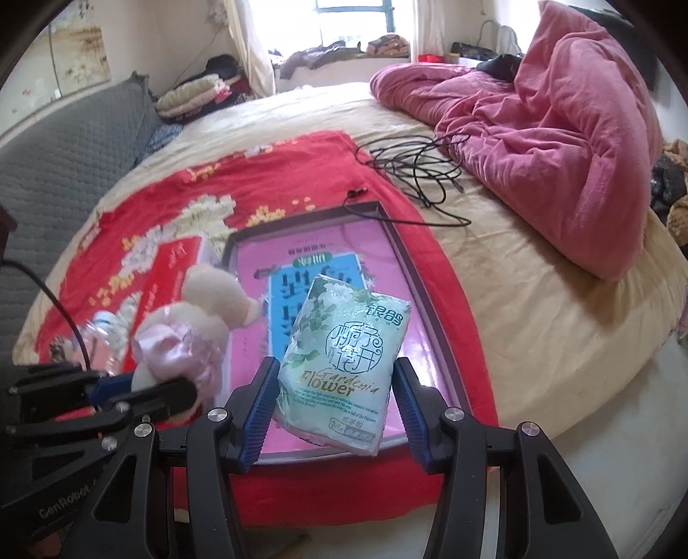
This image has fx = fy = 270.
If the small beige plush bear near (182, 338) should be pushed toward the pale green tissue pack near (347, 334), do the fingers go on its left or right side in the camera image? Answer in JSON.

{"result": "left"}

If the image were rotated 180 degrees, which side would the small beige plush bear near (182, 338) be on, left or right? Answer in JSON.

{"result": "right"}

